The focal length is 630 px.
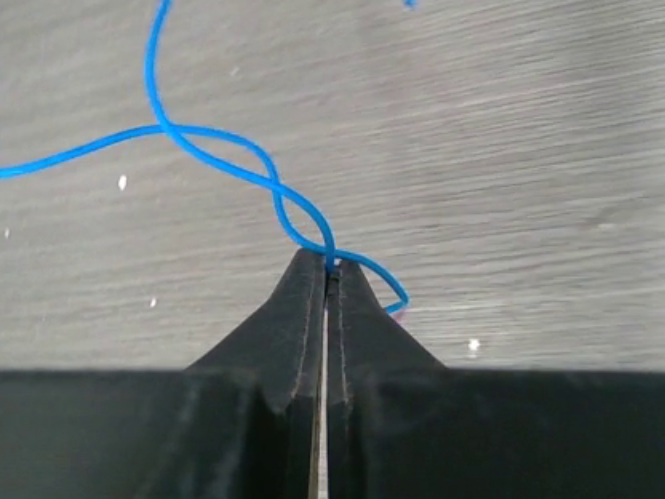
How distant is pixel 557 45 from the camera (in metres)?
0.241

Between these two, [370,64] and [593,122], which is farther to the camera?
[370,64]

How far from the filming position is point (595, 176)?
247 mm

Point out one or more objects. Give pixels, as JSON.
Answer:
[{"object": "blue cable", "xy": [152, 61]}]

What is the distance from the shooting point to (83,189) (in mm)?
320

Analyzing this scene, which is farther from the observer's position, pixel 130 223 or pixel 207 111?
pixel 130 223

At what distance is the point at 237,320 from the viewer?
30.8cm

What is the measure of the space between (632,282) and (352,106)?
0.447 ft

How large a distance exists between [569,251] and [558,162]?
37mm

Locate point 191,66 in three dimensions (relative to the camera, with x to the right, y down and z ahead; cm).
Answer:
(-6.7, -8.6, 29.0)

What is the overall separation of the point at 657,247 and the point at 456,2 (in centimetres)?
12.7

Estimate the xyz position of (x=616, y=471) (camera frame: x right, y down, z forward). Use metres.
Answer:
(0.014, 0.011, 0.033)

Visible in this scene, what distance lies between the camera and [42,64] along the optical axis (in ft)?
1.029

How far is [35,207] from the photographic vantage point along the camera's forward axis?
0.331 m

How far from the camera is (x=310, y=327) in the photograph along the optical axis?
101 millimetres

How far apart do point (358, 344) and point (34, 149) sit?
28.9 centimetres

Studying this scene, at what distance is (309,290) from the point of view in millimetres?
120

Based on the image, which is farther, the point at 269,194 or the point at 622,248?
the point at 269,194
